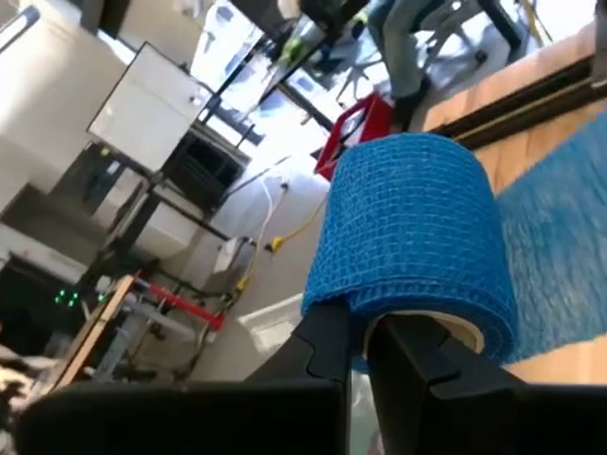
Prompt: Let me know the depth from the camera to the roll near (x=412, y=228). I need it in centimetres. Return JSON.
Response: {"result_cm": 9}

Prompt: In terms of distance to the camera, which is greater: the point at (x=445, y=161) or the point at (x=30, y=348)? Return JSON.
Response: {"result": "point at (x=30, y=348)"}

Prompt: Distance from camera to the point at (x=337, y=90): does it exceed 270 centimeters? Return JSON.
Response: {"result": true}

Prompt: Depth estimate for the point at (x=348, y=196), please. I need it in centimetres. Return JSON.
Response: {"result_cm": 11}

